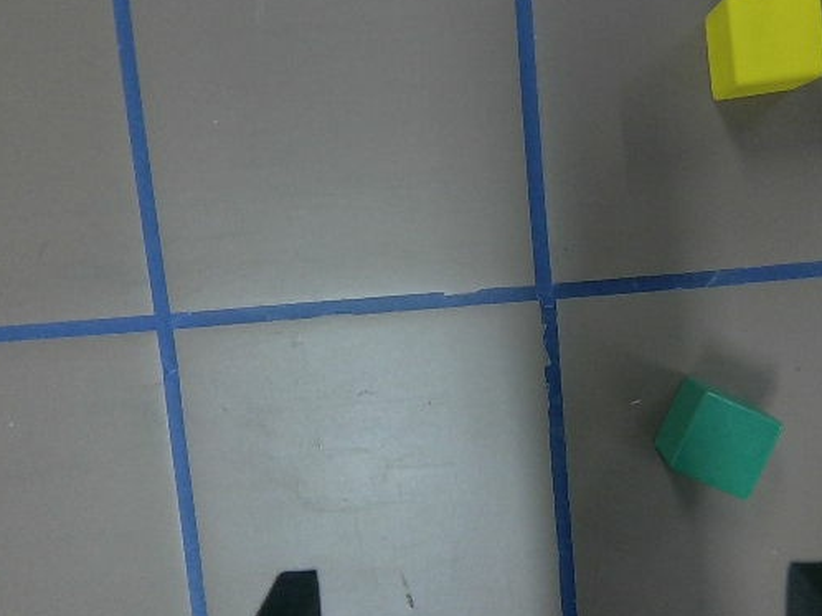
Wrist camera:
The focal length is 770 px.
- open gripper how much for the green cube near <720, 441>, in cm?
- About 6.3 cm.
